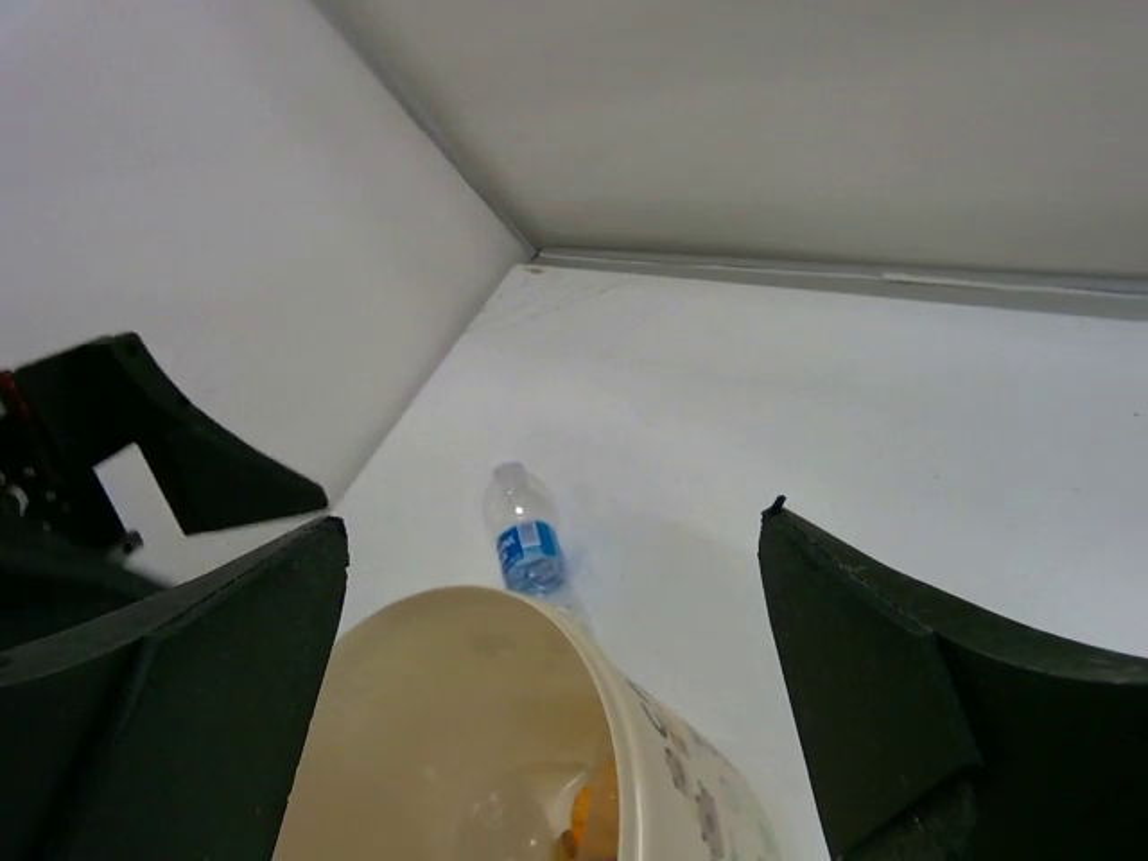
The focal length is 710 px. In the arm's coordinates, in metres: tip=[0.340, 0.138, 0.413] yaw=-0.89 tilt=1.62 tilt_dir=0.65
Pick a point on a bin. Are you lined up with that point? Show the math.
Bin: at (449, 700)
Spot straight below the gripper: below the image
Offset right in the image: about -0.214 m
Offset up in the image: about 0.091 m
Image right, in the arm's axes = (cos(yaw), sin(yaw)) = (cos(-0.89), sin(-0.89)) = (0.629, -0.777)
Image up, in the arm's axes = (-sin(yaw), cos(yaw)) = (0.777, 0.629)
Move = offset right * image right + offset up * image up = -0.214 * (0.629, -0.777) + 0.091 * (0.777, 0.629) = (-0.064, 0.224) m
Goal = tip + move = (0.340, 0.138) + (-0.064, 0.224) = (0.276, 0.362) m
Length of the move = sqrt((-0.064)^2 + 0.224^2) = 0.233 m
Lined up (within 0.02 m)? 0.233 >= 0.02, so no
